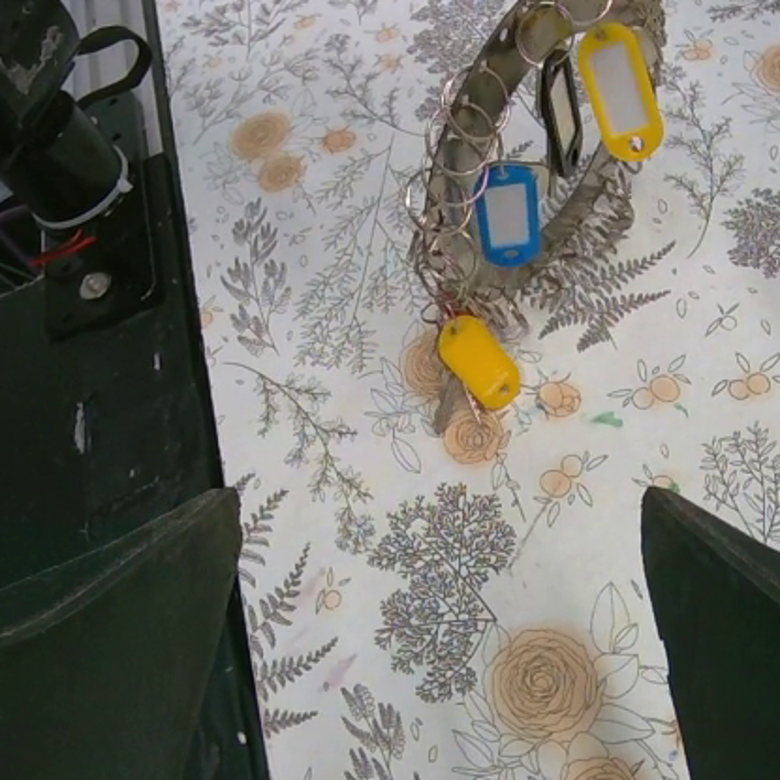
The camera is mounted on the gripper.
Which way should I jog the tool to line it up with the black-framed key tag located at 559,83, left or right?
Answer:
right
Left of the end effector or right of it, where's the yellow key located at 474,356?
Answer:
For the yellow key located at 474,356, it's right.
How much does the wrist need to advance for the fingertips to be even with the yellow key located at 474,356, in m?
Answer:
Roughly 0.123 m ahead of the tips.
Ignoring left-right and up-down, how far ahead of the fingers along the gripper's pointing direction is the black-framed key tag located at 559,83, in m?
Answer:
0.163 m ahead.
